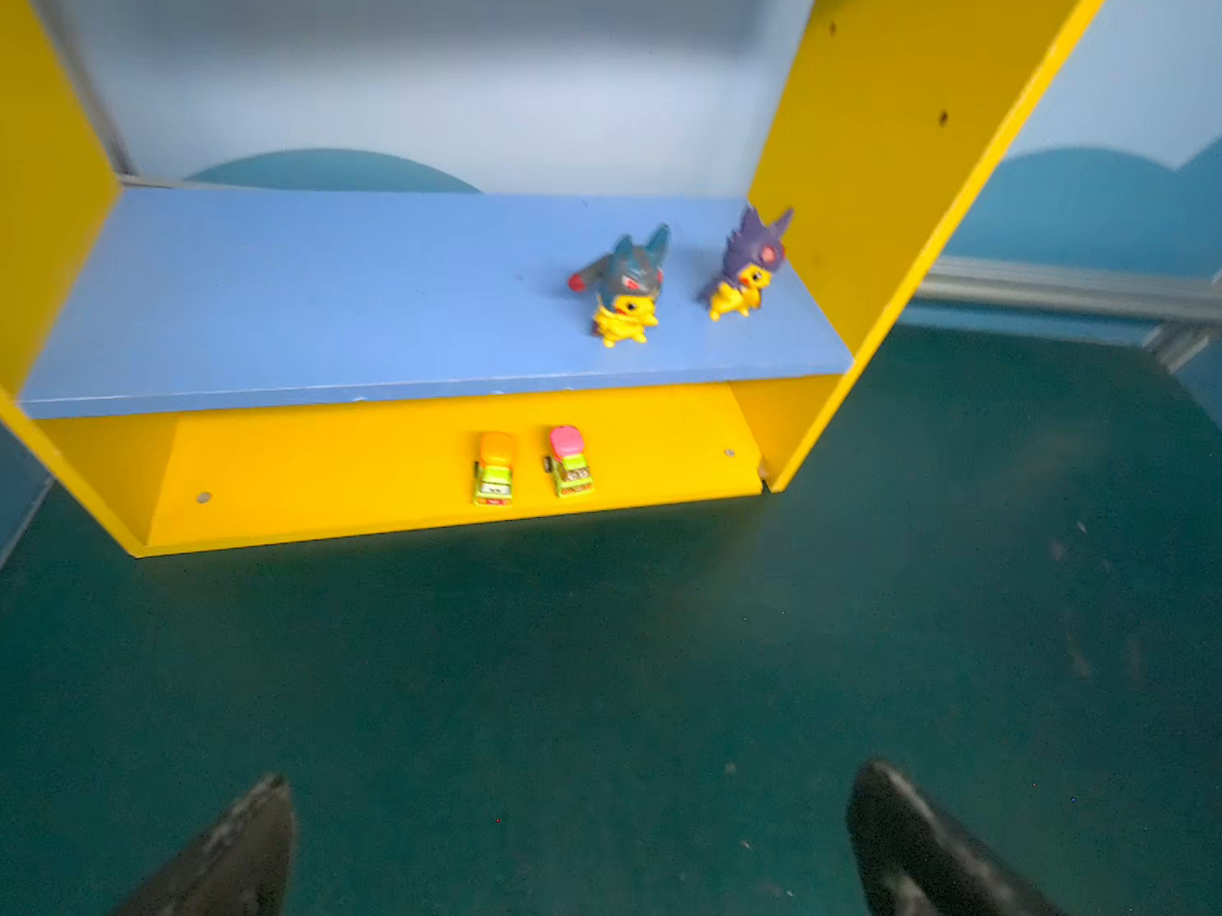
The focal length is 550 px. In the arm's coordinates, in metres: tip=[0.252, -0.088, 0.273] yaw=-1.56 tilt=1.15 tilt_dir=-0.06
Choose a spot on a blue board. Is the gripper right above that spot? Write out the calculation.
Blue board: pixel (301, 303)
Where the gripper would land: (499, 885)
Offset right in the picture ~ -0.142 m
Offset up in the picture ~ 0.255 m
Picture right, in the arm's axes = (cos(yaw), sin(yaw)) = (cos(-1.56), sin(-1.56)) = (0.011, -1.000)
Picture up, in the arm's axes = (-sin(yaw), cos(yaw)) = (1.000, 0.011)
Move = offset right * picture right + offset up * picture up = -0.142 * (0.011, -1.000) + 0.255 * (1.000, 0.011) = (0.253, 0.145) m
Target = tip + move = (0.252, -0.088) + (0.253, 0.145) = (0.505, 0.057) m
Length of the move = sqrt(0.253**2 + 0.145**2) = 0.292 m
Lined up (within 0.02 m)? 0.292 >= 0.02, so no
